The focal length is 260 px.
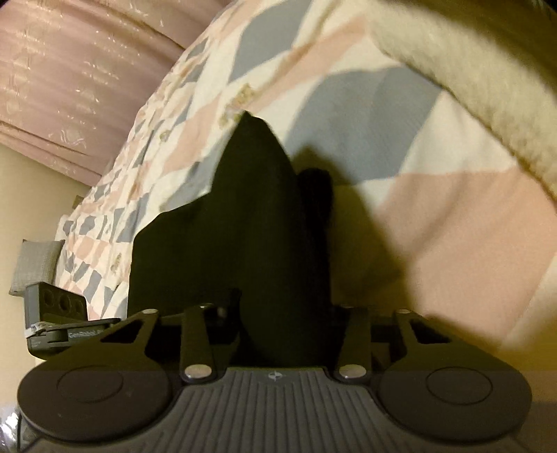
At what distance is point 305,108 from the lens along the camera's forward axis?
223mm

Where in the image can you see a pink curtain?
(70, 70)

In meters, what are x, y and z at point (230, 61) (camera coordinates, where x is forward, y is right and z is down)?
(0.375, -0.081, -0.305)

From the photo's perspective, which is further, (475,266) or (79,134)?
(79,134)

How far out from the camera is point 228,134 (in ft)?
1.108

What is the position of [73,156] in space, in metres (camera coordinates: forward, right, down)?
(1.643, -1.726, -0.687)

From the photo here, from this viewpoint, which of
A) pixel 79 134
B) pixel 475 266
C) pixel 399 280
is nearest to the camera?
pixel 475 266

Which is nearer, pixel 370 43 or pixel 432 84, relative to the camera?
pixel 432 84

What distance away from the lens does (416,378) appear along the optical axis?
4.9 centimetres

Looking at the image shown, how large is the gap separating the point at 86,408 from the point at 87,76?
209.0 cm

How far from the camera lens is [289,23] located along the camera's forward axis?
0.292 metres

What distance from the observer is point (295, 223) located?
11.4 centimetres

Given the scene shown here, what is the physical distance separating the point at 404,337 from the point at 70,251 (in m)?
1.636

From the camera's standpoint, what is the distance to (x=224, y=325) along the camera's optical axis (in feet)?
0.307

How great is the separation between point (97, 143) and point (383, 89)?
7.360ft

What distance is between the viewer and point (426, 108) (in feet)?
0.482

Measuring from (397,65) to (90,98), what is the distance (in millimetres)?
2076

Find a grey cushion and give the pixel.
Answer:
[35, 265]

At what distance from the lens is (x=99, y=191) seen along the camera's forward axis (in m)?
1.197
